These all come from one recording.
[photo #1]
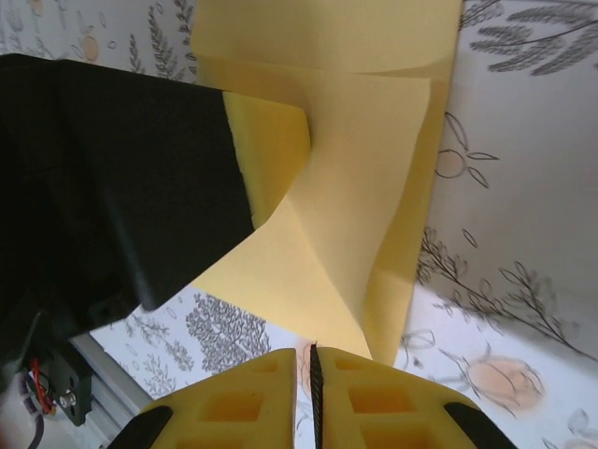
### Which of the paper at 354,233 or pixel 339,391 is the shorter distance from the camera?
pixel 339,391

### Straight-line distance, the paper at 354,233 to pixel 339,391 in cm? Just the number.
6.2

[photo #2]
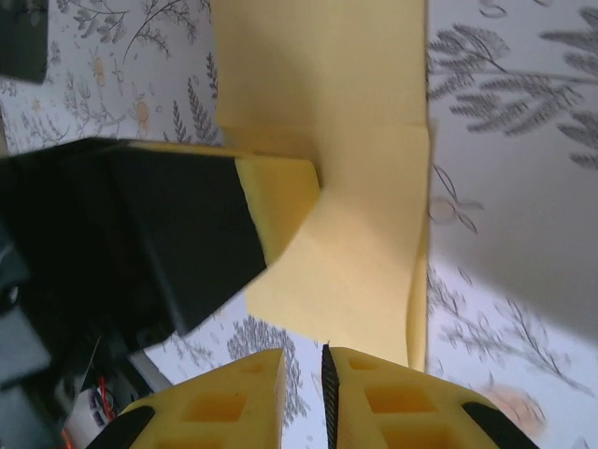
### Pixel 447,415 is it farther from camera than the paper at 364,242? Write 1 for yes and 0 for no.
0

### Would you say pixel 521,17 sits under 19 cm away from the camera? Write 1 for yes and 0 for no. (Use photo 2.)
1

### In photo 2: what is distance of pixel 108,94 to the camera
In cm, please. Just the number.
23.7

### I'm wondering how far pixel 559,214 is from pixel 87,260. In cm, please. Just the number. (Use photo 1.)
11.5

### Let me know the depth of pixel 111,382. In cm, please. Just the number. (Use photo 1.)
26.7

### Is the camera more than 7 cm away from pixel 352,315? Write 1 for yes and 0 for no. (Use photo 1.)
1

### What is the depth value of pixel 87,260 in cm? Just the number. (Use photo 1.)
8.6

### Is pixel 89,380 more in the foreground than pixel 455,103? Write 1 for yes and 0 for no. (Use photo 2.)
0

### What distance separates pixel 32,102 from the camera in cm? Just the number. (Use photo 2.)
33.8

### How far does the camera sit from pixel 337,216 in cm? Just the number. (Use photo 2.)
13.8

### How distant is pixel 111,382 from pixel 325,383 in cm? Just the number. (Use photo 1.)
25.9

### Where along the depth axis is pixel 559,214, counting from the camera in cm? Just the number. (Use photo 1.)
8.9

